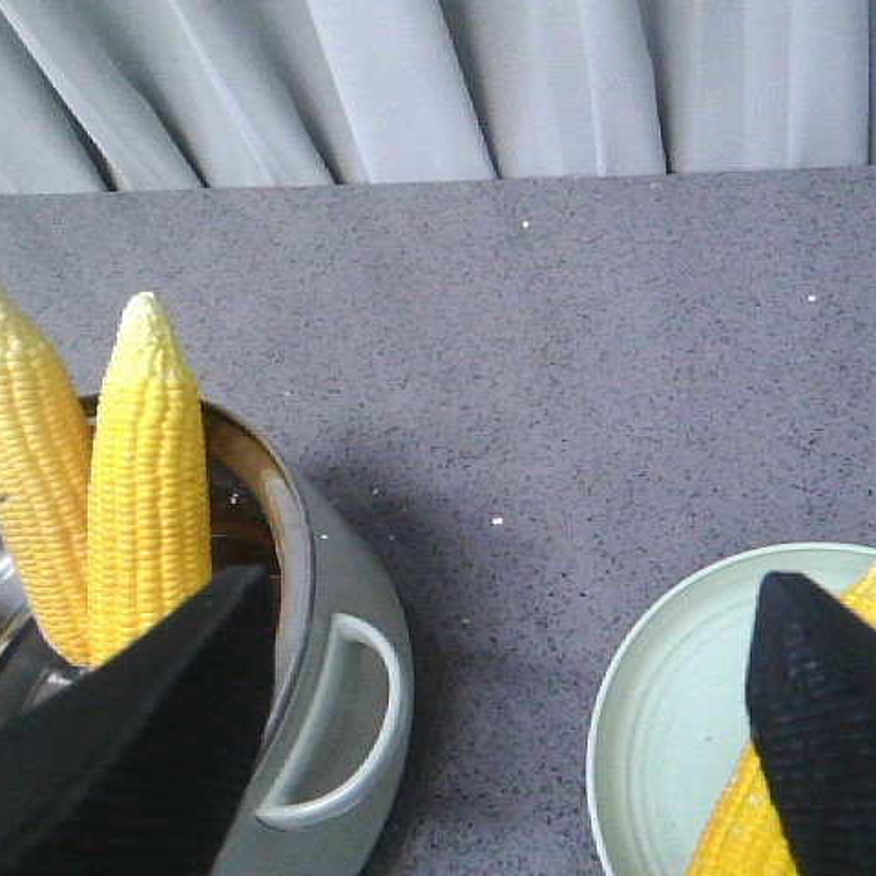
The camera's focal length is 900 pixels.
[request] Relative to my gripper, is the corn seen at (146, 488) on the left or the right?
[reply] I'm going with left.
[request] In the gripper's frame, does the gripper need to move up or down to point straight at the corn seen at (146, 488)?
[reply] To aim directly at the corn seen at (146, 488), the end effector must shift, in its own frame, down.
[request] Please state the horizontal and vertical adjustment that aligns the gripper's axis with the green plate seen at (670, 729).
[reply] Move the gripper 6.8 centimeters to the right and 19.7 centimeters down.
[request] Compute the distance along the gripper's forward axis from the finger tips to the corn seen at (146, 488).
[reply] 21.6 centimeters.
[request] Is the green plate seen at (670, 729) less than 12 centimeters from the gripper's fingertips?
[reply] No
